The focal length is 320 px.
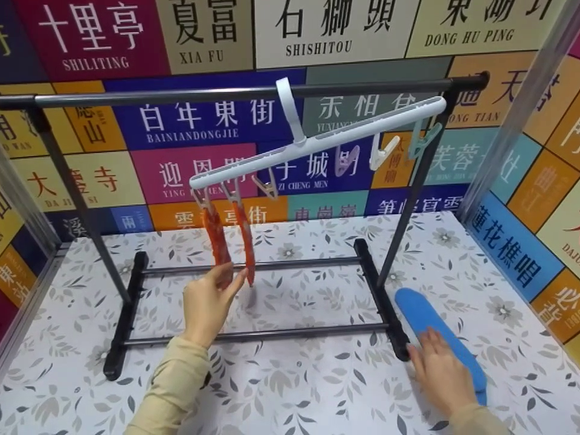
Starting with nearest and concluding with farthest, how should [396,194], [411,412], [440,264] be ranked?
[411,412]
[440,264]
[396,194]

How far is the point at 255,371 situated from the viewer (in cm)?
61.3

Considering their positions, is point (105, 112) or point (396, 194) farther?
point (396, 194)

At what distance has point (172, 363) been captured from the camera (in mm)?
413

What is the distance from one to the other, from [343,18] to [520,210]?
63.0cm

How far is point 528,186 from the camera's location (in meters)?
0.826

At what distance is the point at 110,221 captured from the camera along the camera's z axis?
0.870 m

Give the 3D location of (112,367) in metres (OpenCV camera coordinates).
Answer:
(-0.341, 0.289, 0.574)

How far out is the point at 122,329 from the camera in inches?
25.44

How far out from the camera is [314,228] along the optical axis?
3.069ft

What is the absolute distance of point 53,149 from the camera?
0.419m

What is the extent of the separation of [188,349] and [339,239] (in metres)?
0.568

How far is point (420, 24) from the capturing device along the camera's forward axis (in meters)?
0.663

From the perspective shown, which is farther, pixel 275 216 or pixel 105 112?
pixel 275 216

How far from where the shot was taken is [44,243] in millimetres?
845

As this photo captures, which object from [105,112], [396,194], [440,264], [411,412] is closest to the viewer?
[411,412]

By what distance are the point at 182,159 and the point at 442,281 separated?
2.315 feet

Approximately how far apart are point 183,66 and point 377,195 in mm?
618

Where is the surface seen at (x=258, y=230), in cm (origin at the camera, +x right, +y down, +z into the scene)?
(-9.3, 3.8, 91.7)

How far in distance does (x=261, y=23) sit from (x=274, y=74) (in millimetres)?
96

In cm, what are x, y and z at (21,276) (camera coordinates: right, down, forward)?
(-70.7, 15.5, 76.1)

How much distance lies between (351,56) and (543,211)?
559 millimetres

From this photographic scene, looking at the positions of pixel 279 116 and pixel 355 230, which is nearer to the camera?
pixel 279 116
